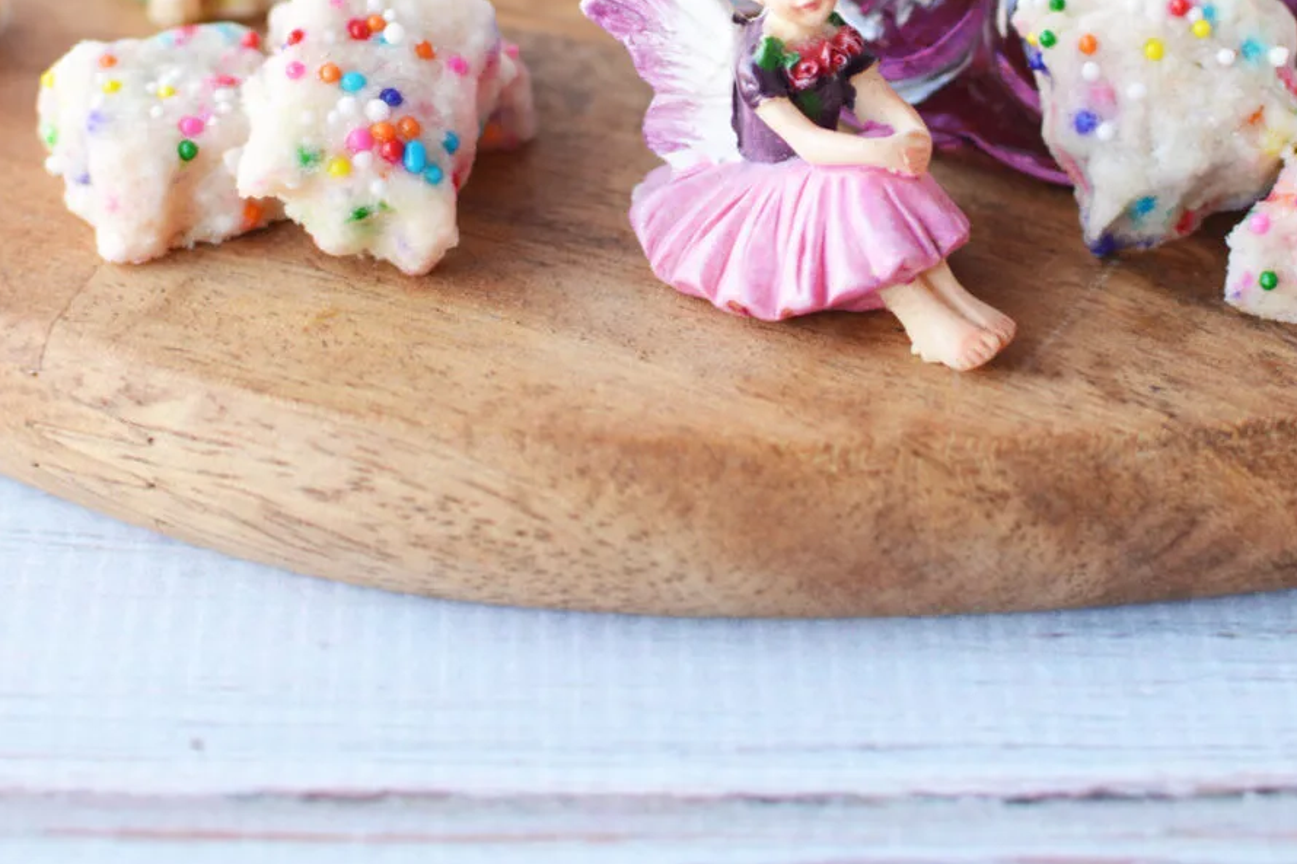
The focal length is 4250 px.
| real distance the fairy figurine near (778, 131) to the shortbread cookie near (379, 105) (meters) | 0.03 |
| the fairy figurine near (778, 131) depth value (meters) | 0.31 |
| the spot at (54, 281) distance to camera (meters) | 0.31 |
